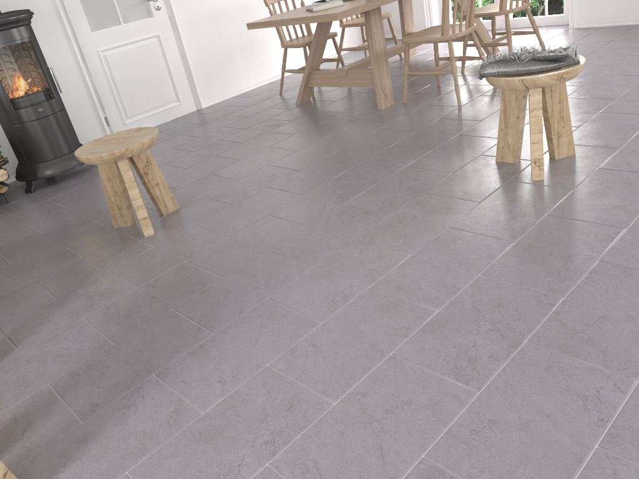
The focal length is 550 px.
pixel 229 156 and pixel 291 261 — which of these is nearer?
pixel 291 261

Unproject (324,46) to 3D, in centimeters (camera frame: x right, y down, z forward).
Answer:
(4, -163, 467)

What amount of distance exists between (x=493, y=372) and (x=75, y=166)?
3.60 metres

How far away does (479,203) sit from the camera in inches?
97.1

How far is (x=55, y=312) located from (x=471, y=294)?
1.72 meters

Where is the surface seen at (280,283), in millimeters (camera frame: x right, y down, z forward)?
(-155, 175, 2197)

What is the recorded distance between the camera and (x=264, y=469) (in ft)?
4.59

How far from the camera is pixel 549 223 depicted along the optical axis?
219 cm

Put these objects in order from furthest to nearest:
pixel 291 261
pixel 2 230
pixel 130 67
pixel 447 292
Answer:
pixel 130 67 → pixel 2 230 → pixel 291 261 → pixel 447 292

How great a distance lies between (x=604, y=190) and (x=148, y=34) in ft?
13.6

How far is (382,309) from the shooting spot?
1906 millimetres

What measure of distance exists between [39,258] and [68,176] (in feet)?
5.04

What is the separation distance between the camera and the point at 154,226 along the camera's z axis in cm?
300

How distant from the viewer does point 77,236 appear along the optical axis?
10.2ft

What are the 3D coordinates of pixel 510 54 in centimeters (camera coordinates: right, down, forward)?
(89, -86, 257)

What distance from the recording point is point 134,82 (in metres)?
4.99

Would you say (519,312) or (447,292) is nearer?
(519,312)

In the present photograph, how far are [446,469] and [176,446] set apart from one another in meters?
0.73

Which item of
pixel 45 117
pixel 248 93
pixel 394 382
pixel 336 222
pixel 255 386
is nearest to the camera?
pixel 394 382

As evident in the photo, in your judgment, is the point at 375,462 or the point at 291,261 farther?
the point at 291,261

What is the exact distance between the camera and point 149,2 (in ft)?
16.2

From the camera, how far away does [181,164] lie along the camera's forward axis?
155 inches

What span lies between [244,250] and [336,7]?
2336mm
